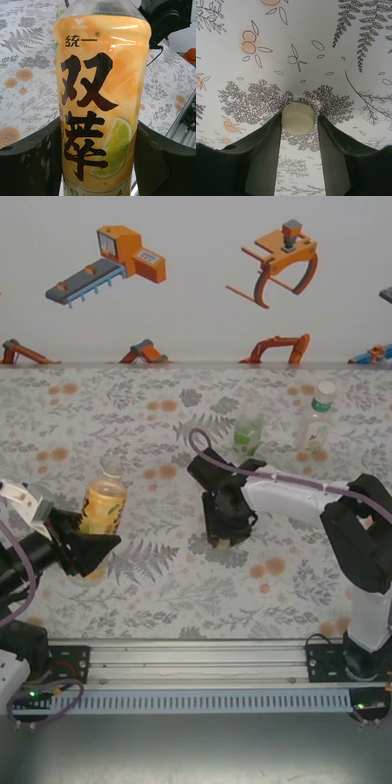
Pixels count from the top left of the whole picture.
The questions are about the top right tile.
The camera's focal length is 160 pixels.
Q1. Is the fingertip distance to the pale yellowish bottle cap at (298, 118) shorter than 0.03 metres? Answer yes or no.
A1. Yes.

